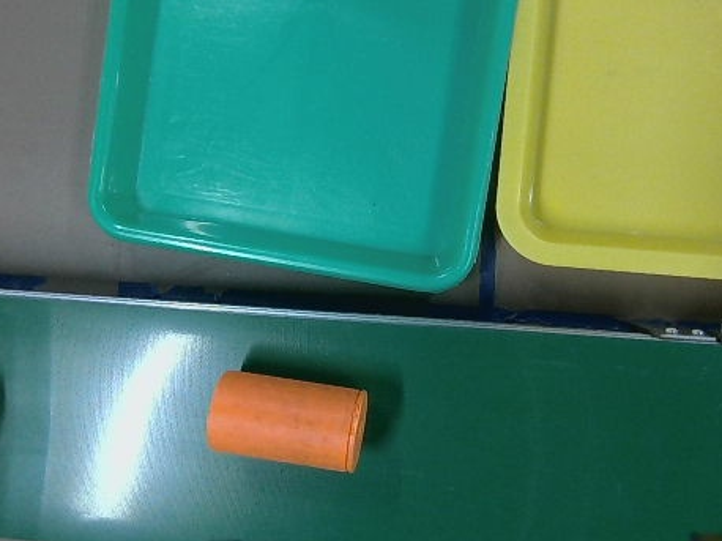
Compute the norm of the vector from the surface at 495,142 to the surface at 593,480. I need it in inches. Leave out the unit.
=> 8.2
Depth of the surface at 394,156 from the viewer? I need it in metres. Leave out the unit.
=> 0.476
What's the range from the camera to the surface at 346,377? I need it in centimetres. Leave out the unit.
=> 42.7
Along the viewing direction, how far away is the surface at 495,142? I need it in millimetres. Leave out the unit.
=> 448
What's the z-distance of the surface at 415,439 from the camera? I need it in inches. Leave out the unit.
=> 16.6
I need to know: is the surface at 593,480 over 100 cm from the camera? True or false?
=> False.
